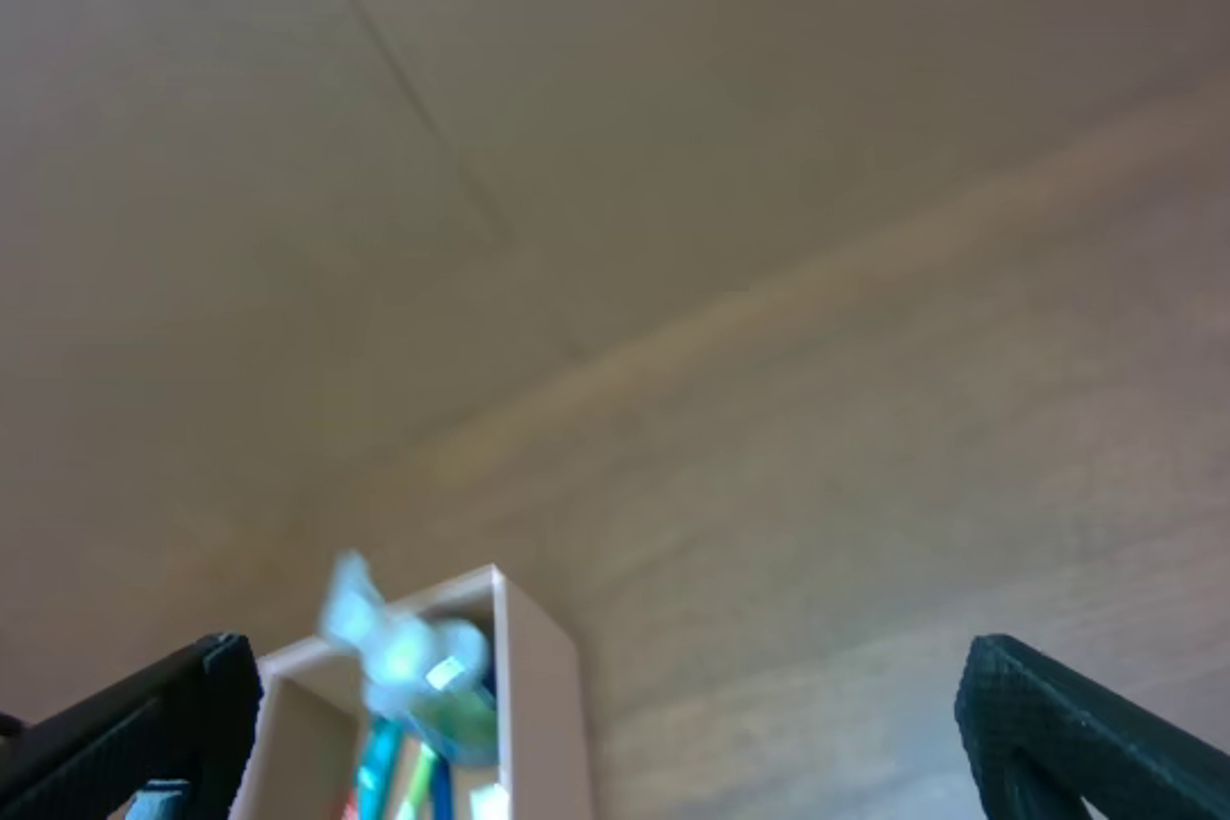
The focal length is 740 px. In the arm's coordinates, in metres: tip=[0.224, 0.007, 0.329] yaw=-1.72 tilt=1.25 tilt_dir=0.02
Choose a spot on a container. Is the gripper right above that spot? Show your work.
Container: at (536, 730)
Where the gripper would land: below the image
Offset right in the image: about -0.170 m
Offset up in the image: about 0.117 m
Image right, in the arm's axes = (cos(yaw), sin(yaw)) = (cos(-1.72), sin(-1.72)) = (-0.149, -0.989)
Image up, in the arm's axes = (-sin(yaw), cos(yaw)) = (0.989, -0.149)
Move = offset right * image right + offset up * image up = -0.170 * (-0.149, -0.989) + 0.117 * (0.989, -0.149) = (0.141, 0.151) m
Goal = tip + move = (0.224, 0.007) + (0.141, 0.151) = (0.365, 0.158) m
Distance to move = sqrt(0.141^2 + 0.151^2) = 0.207 m
Lined up (within 0.02 m)? 0.207 >= 0.02, so no
